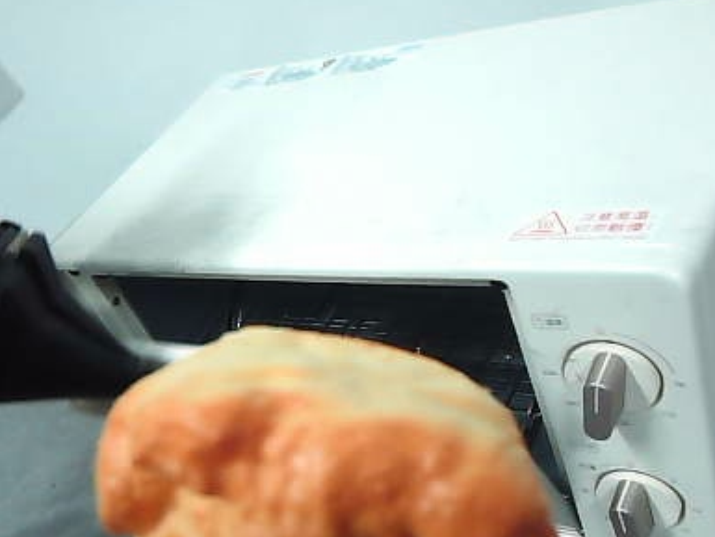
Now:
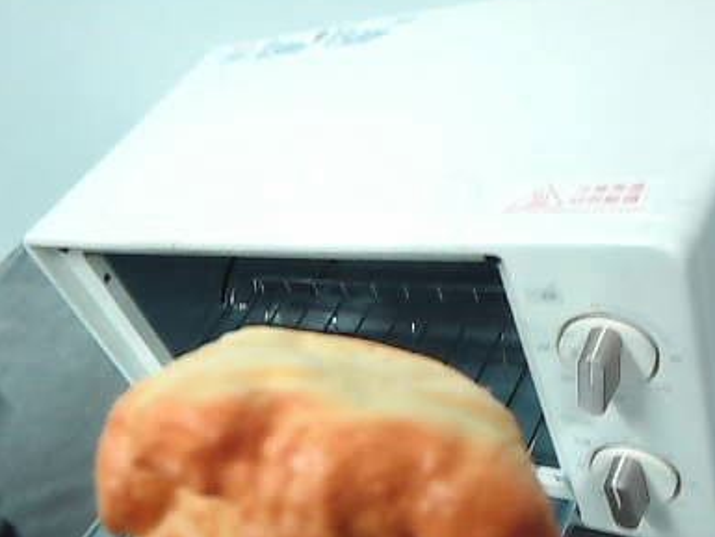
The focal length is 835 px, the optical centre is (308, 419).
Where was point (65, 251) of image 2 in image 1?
[76, 274]
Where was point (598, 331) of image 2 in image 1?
[603, 357]
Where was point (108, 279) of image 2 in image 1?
[118, 302]
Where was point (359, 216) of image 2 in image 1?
[366, 242]
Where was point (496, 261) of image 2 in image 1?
[502, 286]
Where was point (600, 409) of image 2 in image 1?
[605, 434]
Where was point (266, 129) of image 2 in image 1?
[274, 155]
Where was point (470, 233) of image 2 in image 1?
[475, 259]
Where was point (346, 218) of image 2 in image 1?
[353, 243]
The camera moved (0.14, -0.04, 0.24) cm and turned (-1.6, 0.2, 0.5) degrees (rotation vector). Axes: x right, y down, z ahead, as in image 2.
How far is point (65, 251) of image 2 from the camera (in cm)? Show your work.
Match in image 1: (76, 274)
Lens distortion: small
Corrected for the turn = (76, 274) rotated by (1.6, -0.2, -0.5) degrees = (70, 252)
Disparity in x = 70 - 65 = 5 px, too small to triangulate
Depth: about 47.7 cm
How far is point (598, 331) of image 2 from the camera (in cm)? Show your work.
Match in image 1: (603, 357)
Lens distortion: small
Corrected for the turn = (603, 357) rotated by (1.6, -0.2, -0.5) degrees = (600, 331)
Disparity in x = 600 - 598 = 2 px, too small to triangulate
Depth: about 30.2 cm
